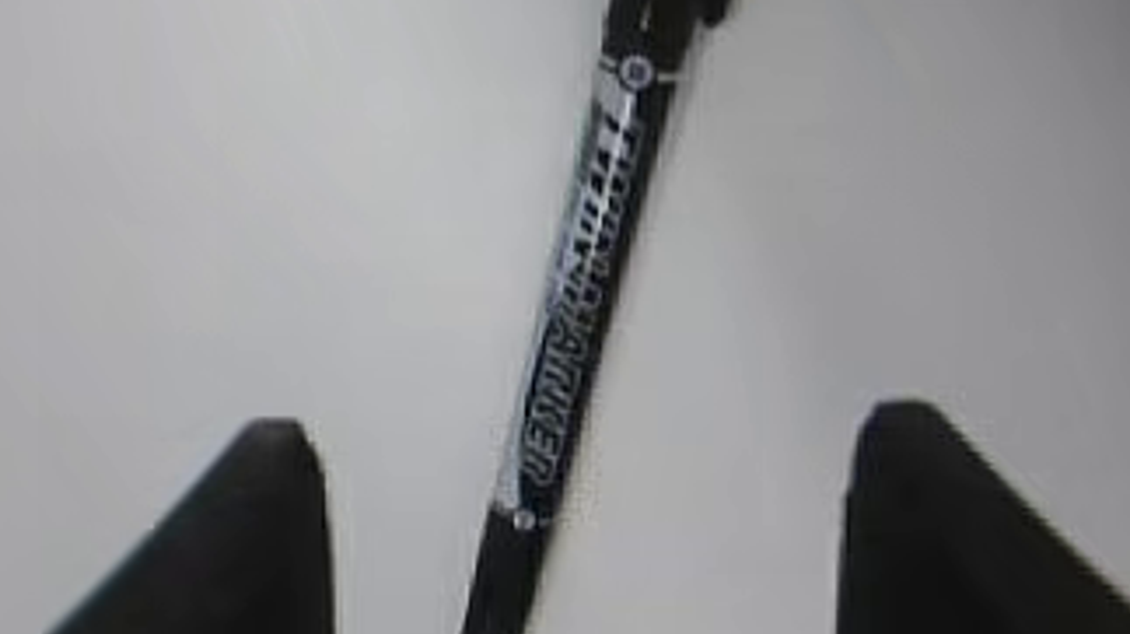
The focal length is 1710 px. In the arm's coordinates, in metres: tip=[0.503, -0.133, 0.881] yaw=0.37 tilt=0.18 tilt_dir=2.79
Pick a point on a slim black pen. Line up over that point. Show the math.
Slim black pen: at (610, 159)
Where the gripper would land: (683, 137)
Error right in the picture ≈ -0.009 m
Error up in the picture ≈ -0.001 m
Picture right, in the arm's axes = (cos(yaw), sin(yaw)) = (cos(0.37), sin(0.37)) = (0.932, 0.362)
Picture up, in the arm's axes = (-sin(yaw), cos(yaw)) = (-0.362, 0.932)
Move = error right × picture right + error up × picture up = -0.009 × (0.932, 0.362) + (-0.001) × (-0.362, 0.932) = (-0.008, -0.004) m
Goal = tip + move = (0.503, -0.133) + (-0.008, -0.004) = (0.495, -0.137) m
Length of the move = √((-0.008)² + (-0.004)²) = 0.009 m
Already lined up (within 0.02 m)? 0.009 < 0.02, so yes
